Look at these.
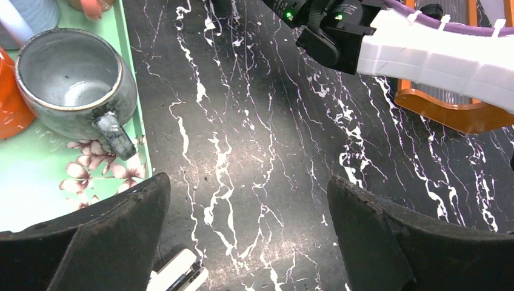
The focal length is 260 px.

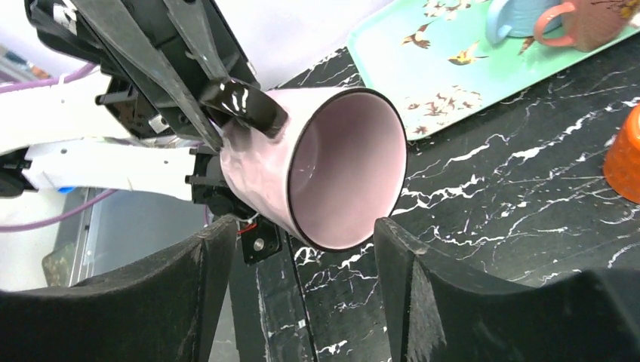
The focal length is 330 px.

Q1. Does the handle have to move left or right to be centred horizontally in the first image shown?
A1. Right.

